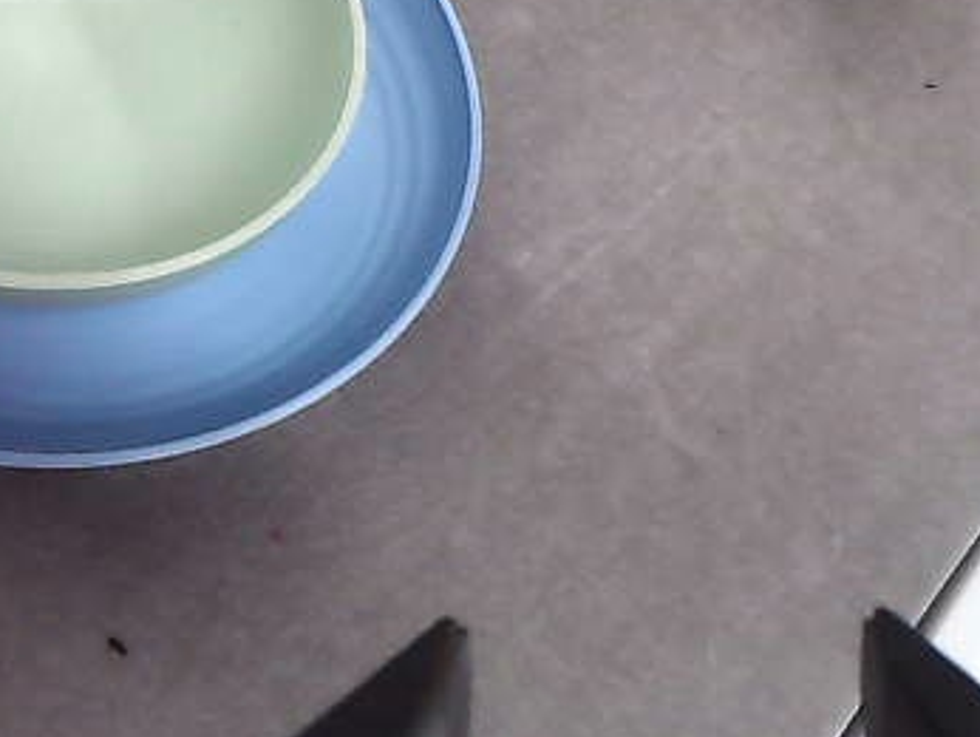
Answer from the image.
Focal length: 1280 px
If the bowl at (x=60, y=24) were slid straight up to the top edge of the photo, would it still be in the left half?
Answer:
Yes
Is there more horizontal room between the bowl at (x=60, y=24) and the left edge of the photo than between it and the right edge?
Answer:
No
